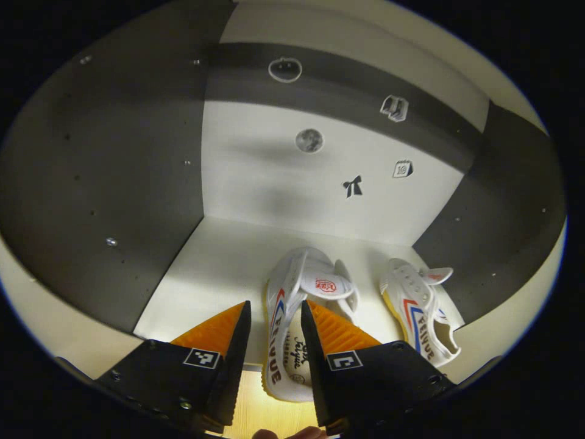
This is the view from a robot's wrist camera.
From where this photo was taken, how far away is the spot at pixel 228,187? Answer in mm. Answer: About 332 millimeters.
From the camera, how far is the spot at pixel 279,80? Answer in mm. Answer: It's roughly 195 millimeters from the lens.
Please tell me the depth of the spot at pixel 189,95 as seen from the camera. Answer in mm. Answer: The spot at pixel 189,95 sits about 171 millimeters away.
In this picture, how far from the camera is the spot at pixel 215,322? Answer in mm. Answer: Approximately 96 millimeters.
